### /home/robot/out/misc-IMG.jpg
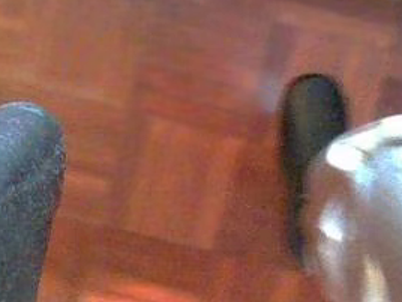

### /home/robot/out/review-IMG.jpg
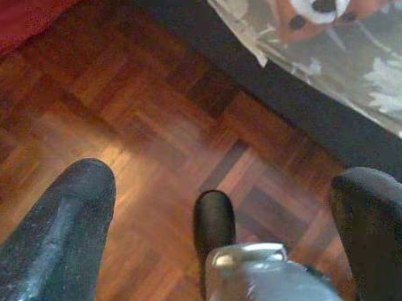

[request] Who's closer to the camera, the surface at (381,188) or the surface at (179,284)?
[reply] The nearer to the camera, of the surface at (381,188) and the surface at (179,284), is the surface at (381,188).
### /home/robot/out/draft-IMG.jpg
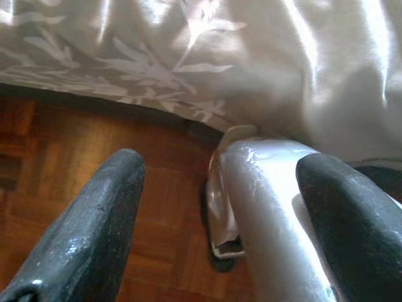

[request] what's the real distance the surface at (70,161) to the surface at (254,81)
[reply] Straight-line distance, the surface at (70,161) to the surface at (254,81): 53.8 centimetres.
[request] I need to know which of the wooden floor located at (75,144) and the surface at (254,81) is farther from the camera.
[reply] Measured from the camera, the farther of the wooden floor located at (75,144) and the surface at (254,81) is the wooden floor located at (75,144).
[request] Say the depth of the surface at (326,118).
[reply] From the lens, the surface at (326,118) is about 18.7 centimetres away.
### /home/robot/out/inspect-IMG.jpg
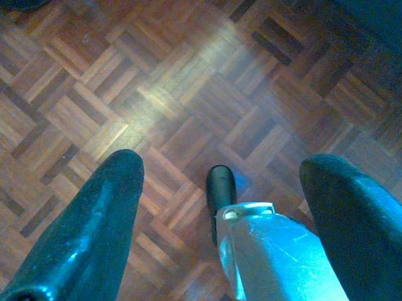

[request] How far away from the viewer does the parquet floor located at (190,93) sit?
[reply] The parquet floor located at (190,93) is at a depth of 66.3 centimetres.
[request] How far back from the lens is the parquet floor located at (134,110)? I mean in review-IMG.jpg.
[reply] Measured from the camera, the parquet floor located at (134,110) is 65.7 centimetres away.
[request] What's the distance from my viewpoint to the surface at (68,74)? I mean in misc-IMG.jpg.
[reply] The range from the camera to the surface at (68,74) is 69.7 centimetres.
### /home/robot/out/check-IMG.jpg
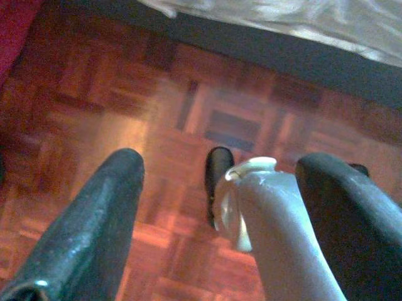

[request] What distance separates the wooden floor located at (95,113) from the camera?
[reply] The range from the camera to the wooden floor located at (95,113) is 64.7 centimetres.
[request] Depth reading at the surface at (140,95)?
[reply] The camera sees the surface at (140,95) at a depth of 63.9 centimetres.
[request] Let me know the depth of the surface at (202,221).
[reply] Looking through the camera, the surface at (202,221) is about 65.7 centimetres away.
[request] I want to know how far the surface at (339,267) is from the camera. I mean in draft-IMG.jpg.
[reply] The surface at (339,267) lies at roughly 7.3 centimetres from the camera.
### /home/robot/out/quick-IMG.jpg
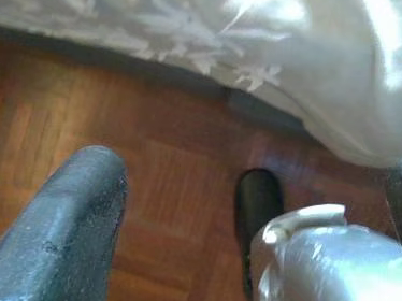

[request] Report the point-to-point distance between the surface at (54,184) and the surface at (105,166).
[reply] A string stretched from the surface at (54,184) to the surface at (105,166) would measure 1.4 centimetres.
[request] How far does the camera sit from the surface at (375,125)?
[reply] From the viewpoint of this photo, the surface at (375,125) is 29.0 centimetres away.
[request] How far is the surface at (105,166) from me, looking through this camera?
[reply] From the viewpoint of this photo, the surface at (105,166) is 9.3 centimetres away.
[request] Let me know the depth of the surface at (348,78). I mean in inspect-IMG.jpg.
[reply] Seen from the camera, the surface at (348,78) lies at a depth of 66.4 centimetres.
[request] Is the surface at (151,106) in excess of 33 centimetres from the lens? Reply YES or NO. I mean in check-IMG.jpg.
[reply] YES
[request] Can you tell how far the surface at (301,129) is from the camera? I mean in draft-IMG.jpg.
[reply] From the lens, the surface at (301,129) is about 20.9 centimetres away.
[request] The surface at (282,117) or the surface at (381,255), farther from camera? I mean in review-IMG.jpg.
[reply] Of the pair the surface at (282,117) and the surface at (381,255), the one farther out is the surface at (282,117).
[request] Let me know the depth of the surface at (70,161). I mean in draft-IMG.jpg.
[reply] Relative to the camera, the surface at (70,161) sits at a depth of 59.0 centimetres.
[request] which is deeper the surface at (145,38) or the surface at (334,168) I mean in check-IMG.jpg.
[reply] Of the surface at (145,38) and the surface at (334,168), the more remote from the camera is the surface at (145,38).
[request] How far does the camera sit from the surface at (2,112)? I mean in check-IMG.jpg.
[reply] The depth of the surface at (2,112) is 65.6 centimetres.
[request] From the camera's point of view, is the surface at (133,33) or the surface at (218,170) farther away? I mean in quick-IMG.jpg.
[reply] Of the pair the surface at (218,170) and the surface at (133,33), the one farther out is the surface at (218,170).
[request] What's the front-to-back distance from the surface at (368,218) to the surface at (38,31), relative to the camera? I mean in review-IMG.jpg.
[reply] The depth of the surface at (38,31) exceeds that of the surface at (368,218) by 56.0 centimetres.
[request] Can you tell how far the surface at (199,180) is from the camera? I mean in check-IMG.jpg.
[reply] The camera is separated from the surface at (199,180) by 65.0 centimetres.
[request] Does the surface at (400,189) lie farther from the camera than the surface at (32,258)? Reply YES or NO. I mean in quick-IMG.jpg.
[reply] YES
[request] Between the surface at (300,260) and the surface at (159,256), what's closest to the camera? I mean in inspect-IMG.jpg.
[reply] For the surface at (300,260) versus the surface at (159,256), closer to the camera is the surface at (300,260).
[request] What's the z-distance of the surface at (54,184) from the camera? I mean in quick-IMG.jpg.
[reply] The range from the camera to the surface at (54,184) is 8.0 centimetres.
